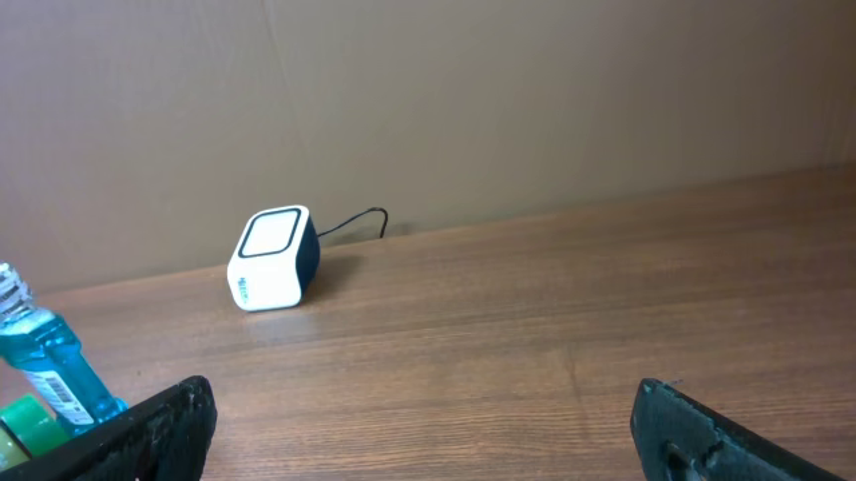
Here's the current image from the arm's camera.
(1) To reach the blue bottle in this image, which way should the white cube-shaped scanner go vertically?
Solution: Down
(2) What horizontal direction, left or right, takes the white cube-shaped scanner to the blue bottle in this picture?
Solution: Left
(3) camera-relative depth of the white cube-shaped scanner versus the blue bottle: farther or closer?
Solution: Farther
